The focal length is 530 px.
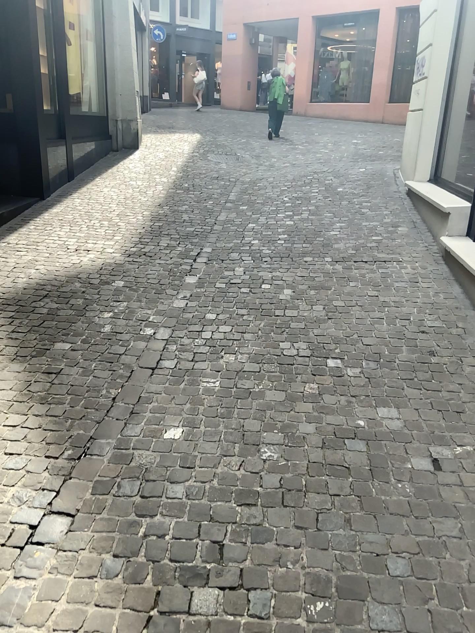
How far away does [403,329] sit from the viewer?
143 inches

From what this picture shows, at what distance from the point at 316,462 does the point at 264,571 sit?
0.66 meters

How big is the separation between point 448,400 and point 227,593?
5.56ft

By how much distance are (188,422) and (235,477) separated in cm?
48

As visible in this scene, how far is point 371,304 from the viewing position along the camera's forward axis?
4.01m

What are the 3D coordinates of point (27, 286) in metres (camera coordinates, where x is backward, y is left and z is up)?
(-4.24, 1.68, 0.18)

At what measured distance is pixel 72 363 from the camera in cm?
318

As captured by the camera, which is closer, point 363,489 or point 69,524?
point 69,524

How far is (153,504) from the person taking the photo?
6.97 ft

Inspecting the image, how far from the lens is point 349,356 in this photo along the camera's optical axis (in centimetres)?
333

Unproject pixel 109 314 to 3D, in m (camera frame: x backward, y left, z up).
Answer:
(-3.84, 0.93, -0.03)

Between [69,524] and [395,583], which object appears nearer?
[395,583]

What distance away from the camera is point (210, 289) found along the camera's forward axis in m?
4.32

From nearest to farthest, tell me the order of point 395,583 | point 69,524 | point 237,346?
point 395,583 → point 69,524 → point 237,346

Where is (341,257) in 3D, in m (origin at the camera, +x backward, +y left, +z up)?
(-4.96, -0.99, 0.49)

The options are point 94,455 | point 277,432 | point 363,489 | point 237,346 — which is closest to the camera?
point 363,489

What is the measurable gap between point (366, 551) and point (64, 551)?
109 centimetres

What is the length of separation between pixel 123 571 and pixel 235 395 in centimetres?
125

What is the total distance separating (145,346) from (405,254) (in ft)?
9.05

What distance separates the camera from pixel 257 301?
161 inches

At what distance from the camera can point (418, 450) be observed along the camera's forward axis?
2.47 m

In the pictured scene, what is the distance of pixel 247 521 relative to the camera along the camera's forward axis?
204 centimetres

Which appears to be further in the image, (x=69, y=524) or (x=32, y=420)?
(x=32, y=420)
